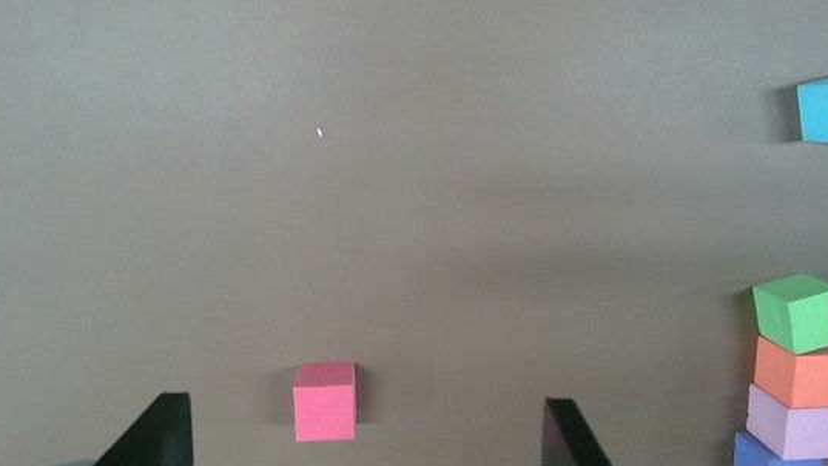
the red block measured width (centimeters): 6.4
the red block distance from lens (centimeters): 60.9
